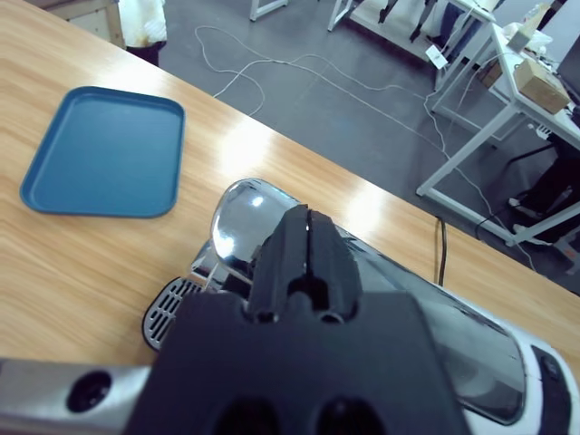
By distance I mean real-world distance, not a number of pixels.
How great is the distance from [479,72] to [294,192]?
12.201 feet

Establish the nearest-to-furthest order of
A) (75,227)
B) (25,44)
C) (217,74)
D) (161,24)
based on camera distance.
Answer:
(75,227) < (25,44) < (161,24) < (217,74)

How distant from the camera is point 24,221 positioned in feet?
0.945

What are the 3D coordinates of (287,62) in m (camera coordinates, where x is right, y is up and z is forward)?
(-0.076, 1.321, 2.124)

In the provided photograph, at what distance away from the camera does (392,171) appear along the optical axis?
5.960ft

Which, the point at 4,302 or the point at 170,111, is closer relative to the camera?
the point at 4,302

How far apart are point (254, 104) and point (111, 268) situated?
5.478 ft

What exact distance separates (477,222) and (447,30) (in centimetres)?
249.6

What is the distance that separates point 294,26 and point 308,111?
1.253 metres

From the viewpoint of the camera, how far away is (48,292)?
0.265m

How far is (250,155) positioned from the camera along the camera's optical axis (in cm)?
44.9

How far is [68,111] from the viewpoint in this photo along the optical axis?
14.85 inches

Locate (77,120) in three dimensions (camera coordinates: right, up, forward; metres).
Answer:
(-0.309, 0.154, 0.373)

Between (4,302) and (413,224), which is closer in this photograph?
(4,302)

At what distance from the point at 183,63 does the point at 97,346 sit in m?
1.966

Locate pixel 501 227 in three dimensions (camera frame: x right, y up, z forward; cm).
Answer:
(134.4, 1.4, 176.2)

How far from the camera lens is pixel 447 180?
1959 mm

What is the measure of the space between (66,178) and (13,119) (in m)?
0.130

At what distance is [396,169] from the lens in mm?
1841

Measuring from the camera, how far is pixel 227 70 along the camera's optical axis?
183.6 cm

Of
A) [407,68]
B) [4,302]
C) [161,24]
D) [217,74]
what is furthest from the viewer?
[407,68]

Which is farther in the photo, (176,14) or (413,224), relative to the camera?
(176,14)

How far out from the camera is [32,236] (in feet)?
0.932
